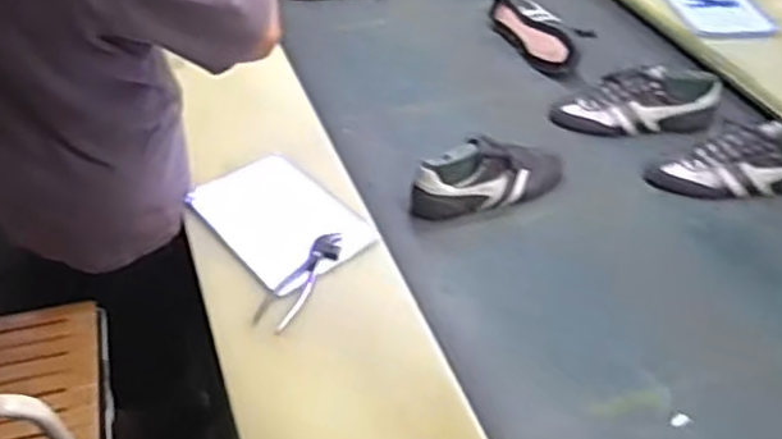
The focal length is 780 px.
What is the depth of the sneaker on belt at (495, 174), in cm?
125.6
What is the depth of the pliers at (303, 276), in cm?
107.8
